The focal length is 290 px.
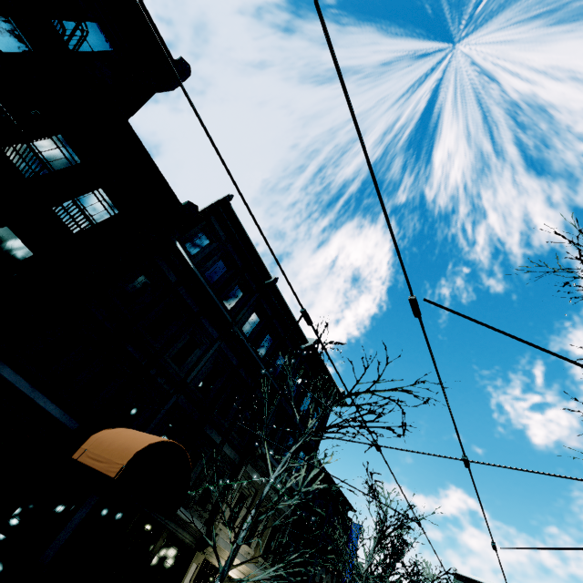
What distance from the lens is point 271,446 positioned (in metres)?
15.3

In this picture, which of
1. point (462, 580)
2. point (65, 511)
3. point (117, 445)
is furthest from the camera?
point (462, 580)

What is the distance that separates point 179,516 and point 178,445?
581 cm

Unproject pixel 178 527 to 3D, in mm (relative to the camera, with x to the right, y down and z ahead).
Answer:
(-4170, 8762, 10805)

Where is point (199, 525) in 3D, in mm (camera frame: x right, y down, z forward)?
(-3598, 9093, 11344)

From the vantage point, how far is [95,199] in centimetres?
986

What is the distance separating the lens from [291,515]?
15.5m

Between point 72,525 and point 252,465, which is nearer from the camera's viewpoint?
point 72,525

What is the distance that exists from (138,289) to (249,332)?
6.17 metres

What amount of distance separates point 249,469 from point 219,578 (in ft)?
18.4

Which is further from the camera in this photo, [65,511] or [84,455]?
[65,511]

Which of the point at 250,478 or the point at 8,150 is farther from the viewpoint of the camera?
the point at 250,478

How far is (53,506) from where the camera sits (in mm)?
8148

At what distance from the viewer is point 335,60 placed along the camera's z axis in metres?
2.00

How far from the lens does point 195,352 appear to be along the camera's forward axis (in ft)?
41.5

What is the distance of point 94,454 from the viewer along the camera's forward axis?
704 centimetres

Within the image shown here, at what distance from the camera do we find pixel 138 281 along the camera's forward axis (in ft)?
36.4

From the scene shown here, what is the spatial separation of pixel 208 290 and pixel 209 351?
2735 mm

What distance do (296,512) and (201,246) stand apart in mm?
15009

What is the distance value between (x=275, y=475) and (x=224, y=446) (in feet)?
13.2

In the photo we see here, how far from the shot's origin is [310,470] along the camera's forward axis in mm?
17391

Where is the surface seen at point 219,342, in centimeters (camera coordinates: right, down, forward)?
(-338, 236, 1359)

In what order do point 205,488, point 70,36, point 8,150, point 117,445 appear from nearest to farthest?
1. point 70,36
2. point 117,445
3. point 8,150
4. point 205,488
